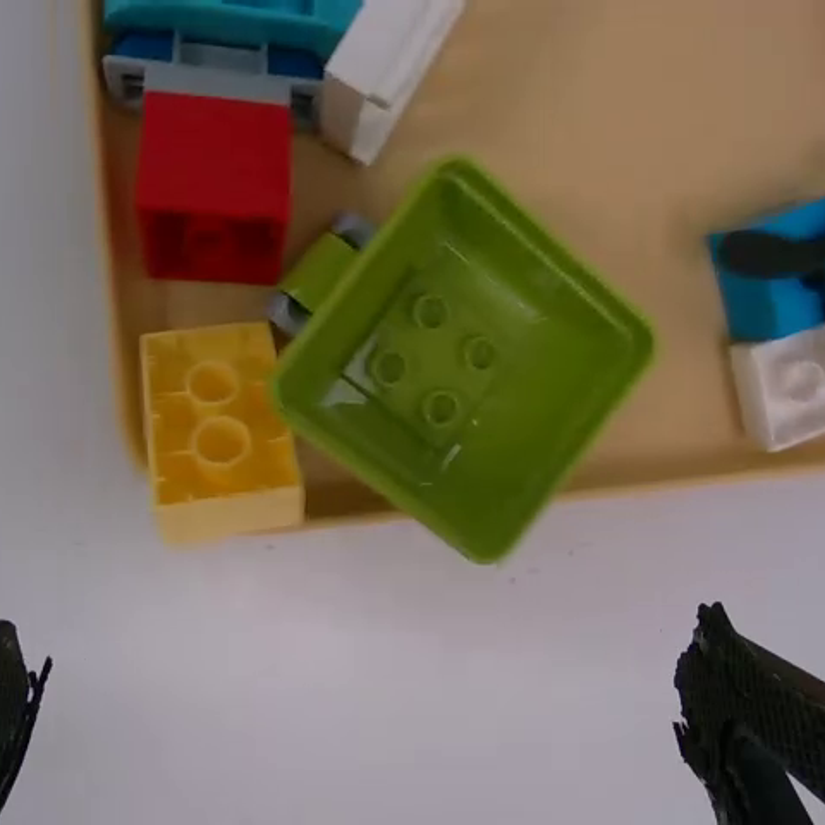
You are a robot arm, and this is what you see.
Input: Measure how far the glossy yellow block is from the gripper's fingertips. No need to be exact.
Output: 0.07 m
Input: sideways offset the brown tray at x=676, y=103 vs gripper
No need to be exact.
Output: 0.09 m to the right
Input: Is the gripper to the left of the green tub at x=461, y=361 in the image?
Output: Yes
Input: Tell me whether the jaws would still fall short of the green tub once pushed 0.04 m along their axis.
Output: Yes
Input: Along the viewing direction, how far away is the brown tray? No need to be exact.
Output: 0.19 m
